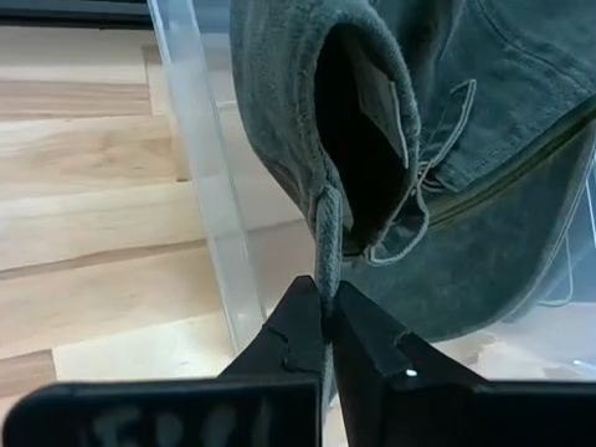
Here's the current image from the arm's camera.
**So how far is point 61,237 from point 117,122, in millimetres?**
About 81 millimetres, straight-line.

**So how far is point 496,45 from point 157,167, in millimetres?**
About 207 millimetres, straight-line.

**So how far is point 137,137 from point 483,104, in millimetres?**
About 207 millimetres, straight-line.

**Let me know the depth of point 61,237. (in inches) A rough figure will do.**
Around 10 inches.

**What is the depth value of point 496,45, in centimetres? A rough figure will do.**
Roughly 17 centimetres from the viewpoint.

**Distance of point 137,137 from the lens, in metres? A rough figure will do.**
0.26 metres from the camera.

